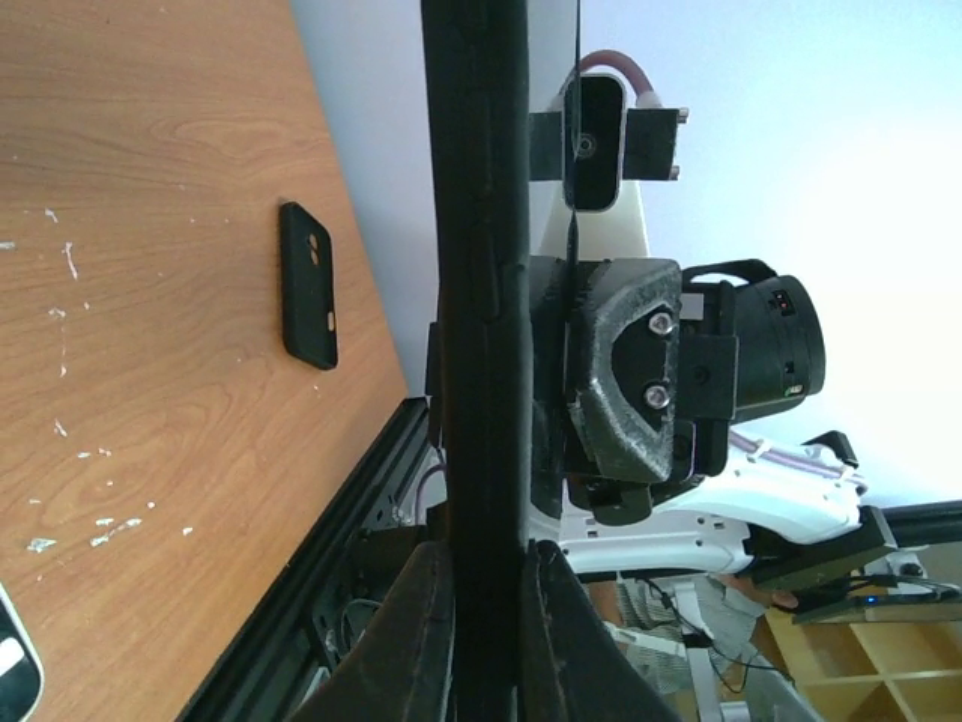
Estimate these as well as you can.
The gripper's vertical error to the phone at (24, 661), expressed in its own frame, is 14 cm down.
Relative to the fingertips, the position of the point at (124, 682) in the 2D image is lower.
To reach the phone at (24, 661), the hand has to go left.
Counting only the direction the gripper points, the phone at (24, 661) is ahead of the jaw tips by 9 cm.
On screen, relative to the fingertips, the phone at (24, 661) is lower.
